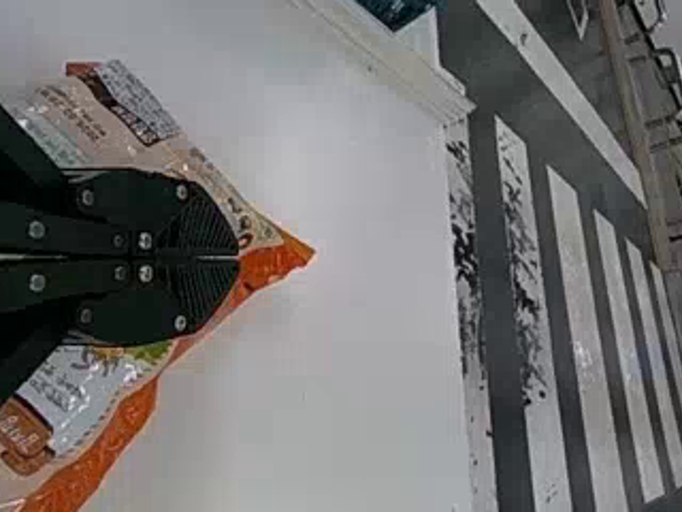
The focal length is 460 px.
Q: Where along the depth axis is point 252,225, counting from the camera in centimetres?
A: Point 252,225 sits about 28.2 centimetres away.
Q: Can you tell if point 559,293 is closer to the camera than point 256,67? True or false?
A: False
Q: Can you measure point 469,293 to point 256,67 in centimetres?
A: 177.1 centimetres
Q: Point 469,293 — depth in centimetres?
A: Maybe 200.3 centimetres.
